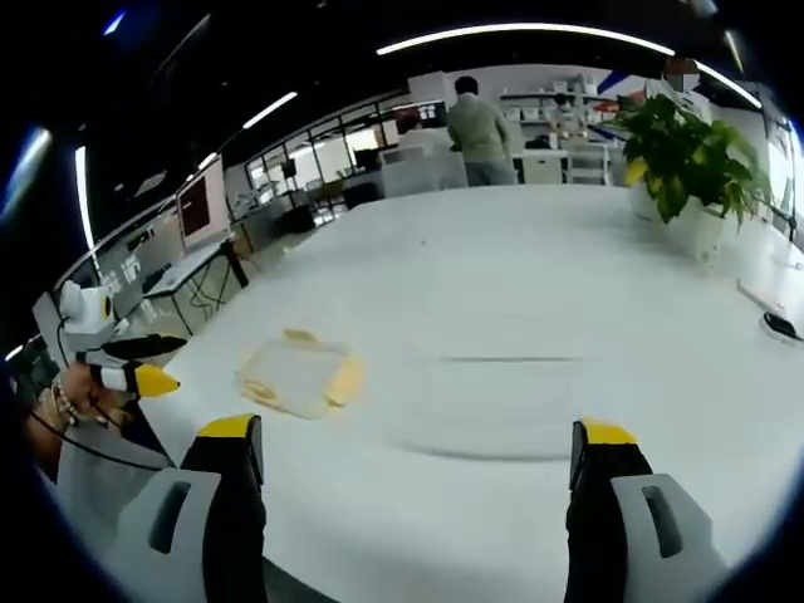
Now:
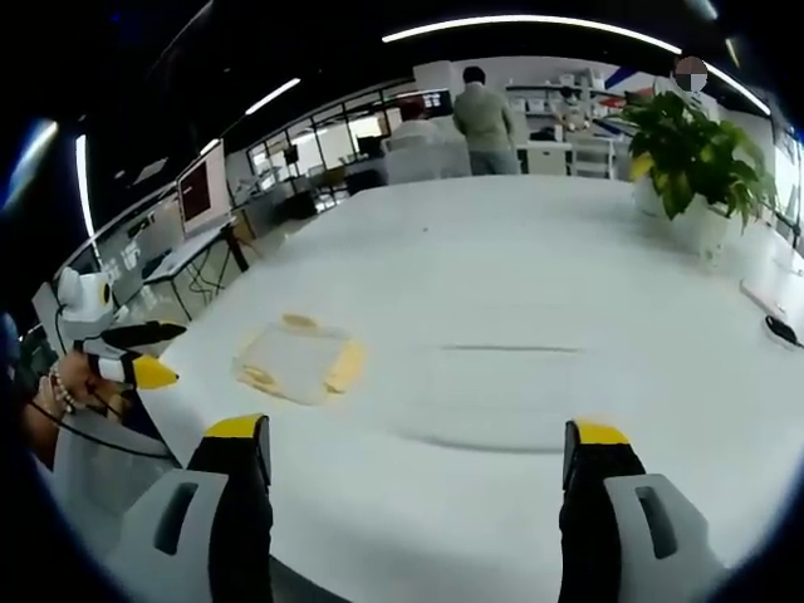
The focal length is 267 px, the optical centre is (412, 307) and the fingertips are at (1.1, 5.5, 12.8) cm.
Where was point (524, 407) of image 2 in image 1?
[524, 417]
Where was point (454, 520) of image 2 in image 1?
[455, 530]
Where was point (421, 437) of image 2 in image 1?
[422, 449]
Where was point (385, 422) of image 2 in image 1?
[384, 435]
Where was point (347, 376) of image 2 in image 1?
[347, 389]
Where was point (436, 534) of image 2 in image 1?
[438, 543]
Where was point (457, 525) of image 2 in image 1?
[459, 534]
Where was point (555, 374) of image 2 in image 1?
[555, 383]
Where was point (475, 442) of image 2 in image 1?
[476, 453]
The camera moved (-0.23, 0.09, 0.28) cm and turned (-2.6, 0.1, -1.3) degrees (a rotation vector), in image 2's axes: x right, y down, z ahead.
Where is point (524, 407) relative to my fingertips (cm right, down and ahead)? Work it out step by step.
Same point in image 1: (524, 417)
Lens distortion: too large to triangulate
Estimated depth ≈ 20.2 cm
Right of the camera ≈ 9.6 cm
Down from the camera ≈ 8.6 cm
From the fingertips = (right, down, depth) − fingertips = (9.6, 8.6, 20.2) − (1.1, 5.5, 12.8) = (8.5, 3.1, 7.4) cm
Between the fingers? no
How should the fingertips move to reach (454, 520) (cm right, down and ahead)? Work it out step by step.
Same point in image 1: (455, 530)
Lens distortion: too large to triangulate
Estimated depth ≈ 14.0 cm
Right of the camera ≈ 2.9 cm
Down from the camera ≈ 14.9 cm
From the fingertips = (right, down, depth) − fingertips = (2.9, 14.9, 14.0) − (1.1, 5.5, 12.8) = (1.8, 9.4, 1.2) cm
Between the fingers? no
